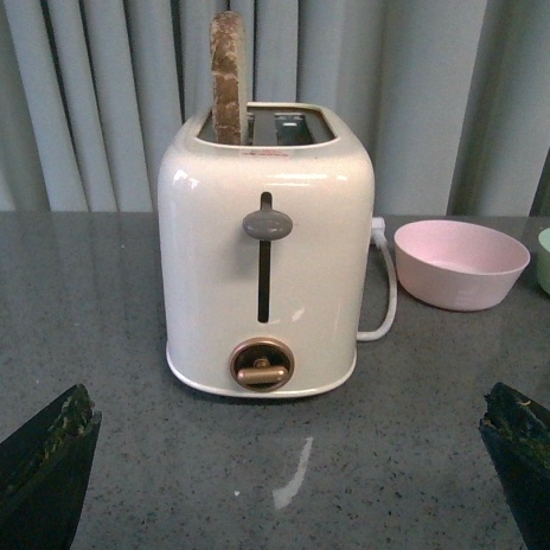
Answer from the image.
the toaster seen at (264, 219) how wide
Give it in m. It's about 0.117 m across.
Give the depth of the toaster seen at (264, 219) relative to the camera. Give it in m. Estimated at 0.220 m.
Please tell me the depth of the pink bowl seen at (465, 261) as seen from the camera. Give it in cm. Roughly 47.9 cm.
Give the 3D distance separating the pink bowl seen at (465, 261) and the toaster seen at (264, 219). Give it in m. Around 0.338 m, point to point.
